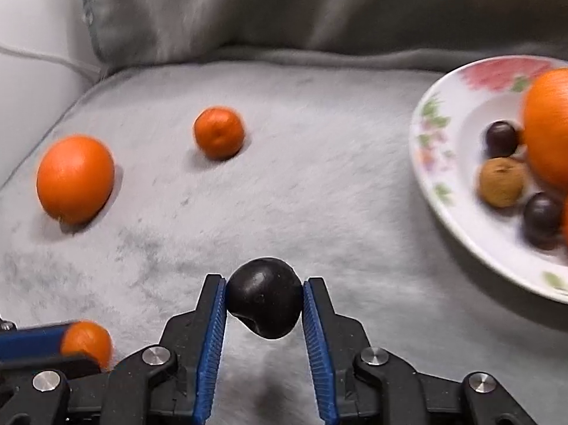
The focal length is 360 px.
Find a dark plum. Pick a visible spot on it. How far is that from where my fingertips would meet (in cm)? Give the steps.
Where the fingertips would meet: pixel (263, 295), depth ≈ 12.9 cm
Dark plum: pixel (265, 305), depth ≈ 11.1 cm
Ahead = object depth - fingertip depth = 11.1 - 12.9 = -1.8 cm
Right of the fingertips ≈ 0.1 cm
Down from the fingertips ≈ -0.2 cm
Straight-line distance = √(ahead² + right² + down²) = √((-1.8)² + 0.1² + (-0.2)²) = 1.8 cm
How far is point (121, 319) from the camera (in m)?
0.191
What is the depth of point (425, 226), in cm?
17.1
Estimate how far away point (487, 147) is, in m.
0.173
